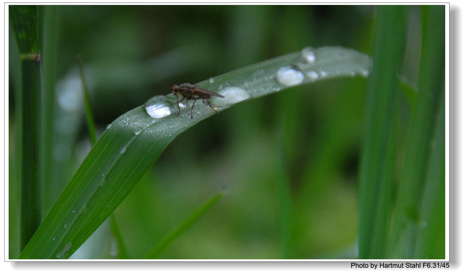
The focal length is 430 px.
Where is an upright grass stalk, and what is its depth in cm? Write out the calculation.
Pixel: (380, 132)
Endpoints: (369, 257), (392, 5)
Apparent span = √((392 − 369)² + (257 − 5)²) = 253 px
Actual span ≈ 3.9 cm
Distance = focal length × actual span / apparent span = 430 × 3.9 / 253 = 6.6 cm
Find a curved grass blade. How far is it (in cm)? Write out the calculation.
Pixel: (157, 133)
Endpoints: (19, 256), (353, 49)
Apparent span = √((353 − 19)² + (256 − 49)²) = 393 px
Actual span ≈ 5.6 cm
Distance = focal length × actual span / apparent span = 430 × 5.6 / 393 = 6.1 cm
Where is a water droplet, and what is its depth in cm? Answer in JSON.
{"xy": [230, 96], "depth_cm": 7.1}
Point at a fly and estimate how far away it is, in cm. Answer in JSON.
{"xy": [193, 95], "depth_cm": 7.2}
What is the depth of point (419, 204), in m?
0.069
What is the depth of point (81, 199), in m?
0.059
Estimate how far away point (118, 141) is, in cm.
6.1
